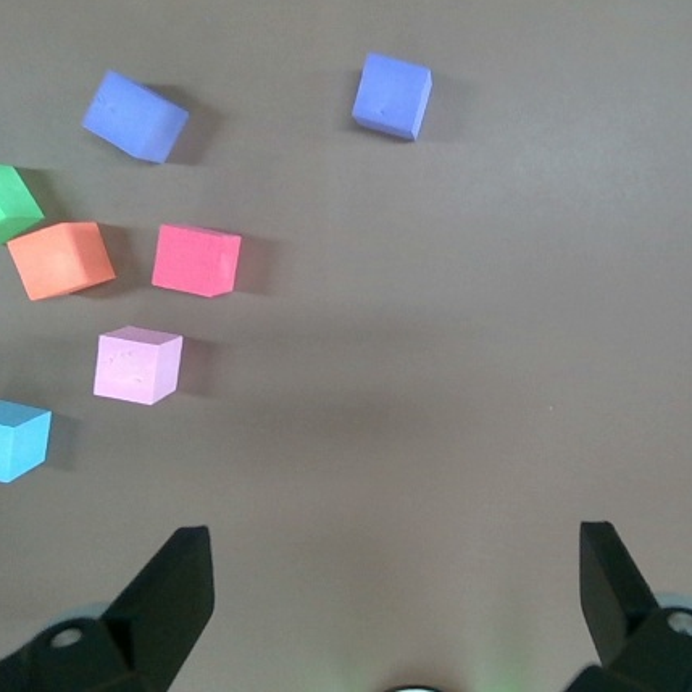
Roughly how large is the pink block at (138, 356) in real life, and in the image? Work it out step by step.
Real span ≈ 7.6 cm
Edges: (132, 400), (142, 329)
Span in the image = √((142 − 132)² + (400 − 329)²) = 72 px
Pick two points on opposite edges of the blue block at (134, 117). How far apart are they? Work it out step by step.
Real span ≈ 6.1 cm
Edges: (120, 147), (149, 90)
Span in the image = √((149 − 120)² + (147 − 90)²) = 64 px
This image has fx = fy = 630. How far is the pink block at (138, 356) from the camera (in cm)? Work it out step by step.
Distance from the camera = focal length × real span ÷ span in the image = 630 × 7.6 ÷ 72 = 66.5 cm
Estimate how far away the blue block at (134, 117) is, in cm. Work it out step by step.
Distance from the camera = focal length × real span ÷ span in the image = 630 × 6.1 ÷ 64 = 60.0 cm
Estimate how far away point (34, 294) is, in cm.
61.3
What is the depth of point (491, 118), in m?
0.635
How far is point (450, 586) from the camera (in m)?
0.703
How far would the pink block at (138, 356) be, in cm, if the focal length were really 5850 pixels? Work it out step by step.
Distance from the camera = focal length × real span ÷ span in the image = 5850 × 7.6 ÷ 72 = 617.5 cm
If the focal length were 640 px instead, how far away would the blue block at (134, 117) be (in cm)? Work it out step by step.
Distance from the camera = focal length × real span ÷ span in the image = 640 × 6.1 ÷ 64 = 61.0 cm
